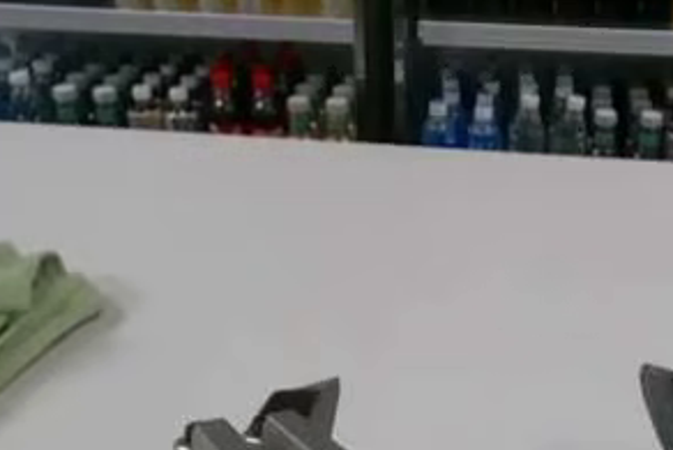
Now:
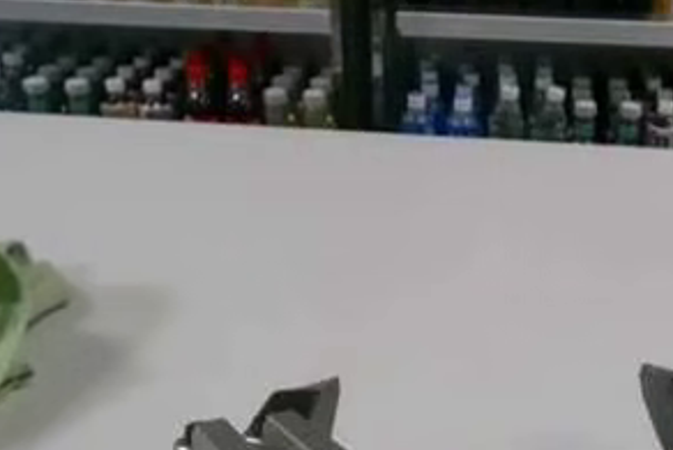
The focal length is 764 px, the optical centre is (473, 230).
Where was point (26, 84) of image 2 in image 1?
[55, 91]
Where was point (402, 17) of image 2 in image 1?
[424, 26]
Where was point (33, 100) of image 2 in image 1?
[61, 108]
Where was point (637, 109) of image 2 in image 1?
[657, 118]
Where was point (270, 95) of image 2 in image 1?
[293, 103]
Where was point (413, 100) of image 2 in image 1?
[435, 108]
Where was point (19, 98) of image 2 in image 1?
[48, 105]
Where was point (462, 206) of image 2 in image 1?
[484, 220]
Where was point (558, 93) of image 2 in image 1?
[579, 102]
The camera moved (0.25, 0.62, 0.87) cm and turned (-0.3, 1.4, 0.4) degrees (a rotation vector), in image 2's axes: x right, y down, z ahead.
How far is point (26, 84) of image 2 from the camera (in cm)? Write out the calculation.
Match in image 1: (55, 91)
Lens distortion: small
Without the rotation = (55, 91) rotated by (0.3, -1.4, -0.4) degrees = (29, 88)
Disparity in y = 88 - 84 = 4 px, too small to triangulate
Depth: about 134.2 cm
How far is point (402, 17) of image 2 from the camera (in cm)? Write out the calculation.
Match in image 1: (424, 26)
Lens distortion: small
Without the rotation = (424, 26) rotated by (0.3, -1.4, -0.4) degrees = (404, 22)
Disparity in y = 22 - 17 = 5 px, too small to triangulate
Depth: about 125.2 cm
